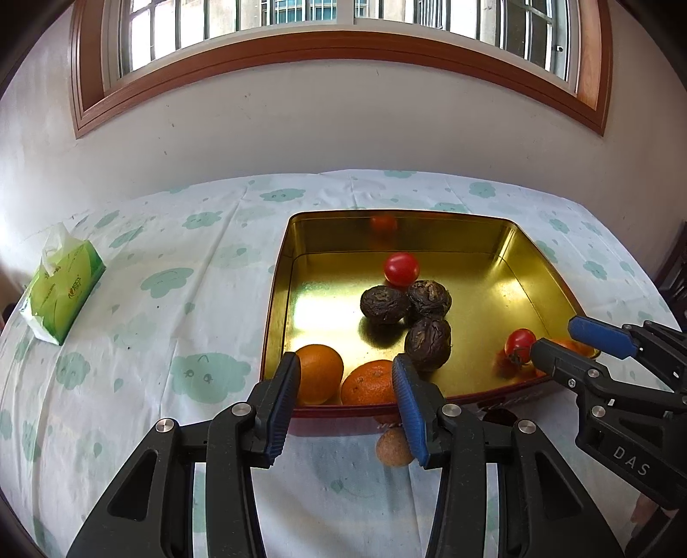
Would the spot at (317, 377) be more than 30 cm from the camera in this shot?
nope

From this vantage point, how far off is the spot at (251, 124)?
~45.7 cm

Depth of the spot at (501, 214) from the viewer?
~35.4 cm

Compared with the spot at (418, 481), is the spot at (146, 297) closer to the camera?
nope

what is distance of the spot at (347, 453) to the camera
~13.7 cm

